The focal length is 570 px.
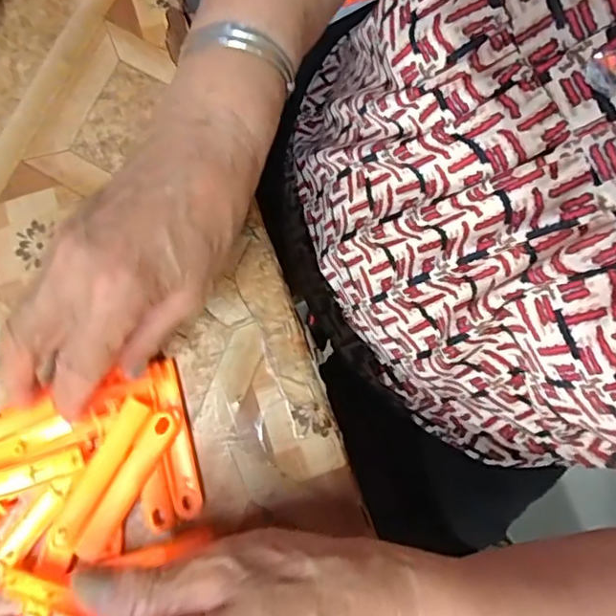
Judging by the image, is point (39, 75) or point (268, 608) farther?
point (39, 75)

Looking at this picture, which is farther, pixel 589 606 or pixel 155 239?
pixel 589 606

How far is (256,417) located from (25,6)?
28.8 cm

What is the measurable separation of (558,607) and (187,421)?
0.18 metres

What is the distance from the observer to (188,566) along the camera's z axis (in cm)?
24.5

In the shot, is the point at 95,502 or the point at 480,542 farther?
the point at 480,542

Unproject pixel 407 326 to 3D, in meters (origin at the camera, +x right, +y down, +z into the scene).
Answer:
(0.054, 0.007, 0.327)

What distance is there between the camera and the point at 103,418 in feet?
0.97

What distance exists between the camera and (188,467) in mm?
311

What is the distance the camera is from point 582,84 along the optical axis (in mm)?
182

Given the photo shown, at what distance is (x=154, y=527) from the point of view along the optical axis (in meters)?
0.30

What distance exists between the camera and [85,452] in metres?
0.29

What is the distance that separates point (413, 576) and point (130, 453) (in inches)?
5.56

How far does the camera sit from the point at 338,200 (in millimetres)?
338

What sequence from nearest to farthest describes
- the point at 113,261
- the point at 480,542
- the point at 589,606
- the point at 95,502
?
the point at 113,261
the point at 589,606
the point at 95,502
the point at 480,542

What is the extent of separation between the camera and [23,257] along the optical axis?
312mm

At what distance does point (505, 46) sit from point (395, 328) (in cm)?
17.6

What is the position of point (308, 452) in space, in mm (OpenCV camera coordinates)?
(-1, 71, 311)

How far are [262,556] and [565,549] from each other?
15.3 centimetres

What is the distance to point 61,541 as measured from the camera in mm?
291

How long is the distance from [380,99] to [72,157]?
0.18 m

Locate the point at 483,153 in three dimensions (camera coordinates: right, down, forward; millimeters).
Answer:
(70, -64, 228)

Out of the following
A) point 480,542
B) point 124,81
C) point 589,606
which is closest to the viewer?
point 589,606
